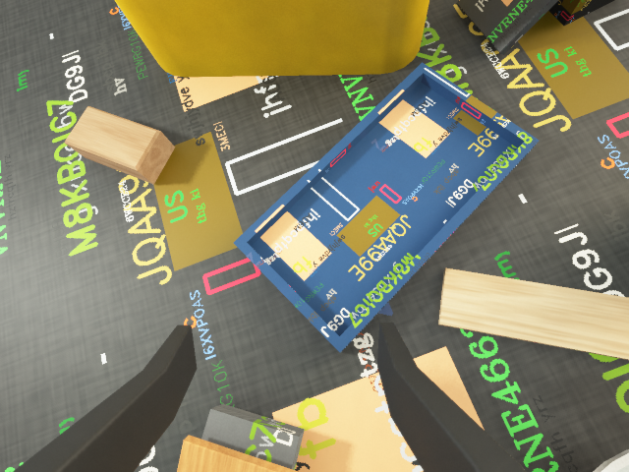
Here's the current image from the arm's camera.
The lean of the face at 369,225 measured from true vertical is 90°.
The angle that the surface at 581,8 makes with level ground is 90°.
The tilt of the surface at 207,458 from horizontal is 16°.
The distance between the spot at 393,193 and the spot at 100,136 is 175 mm.
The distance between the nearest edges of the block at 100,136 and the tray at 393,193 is 71 mm.
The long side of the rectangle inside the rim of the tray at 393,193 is 142 mm.
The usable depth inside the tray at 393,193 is 8 mm.
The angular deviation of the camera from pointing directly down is 18°.
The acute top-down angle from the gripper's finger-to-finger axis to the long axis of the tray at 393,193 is 44°.
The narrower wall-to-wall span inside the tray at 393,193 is 69 mm.
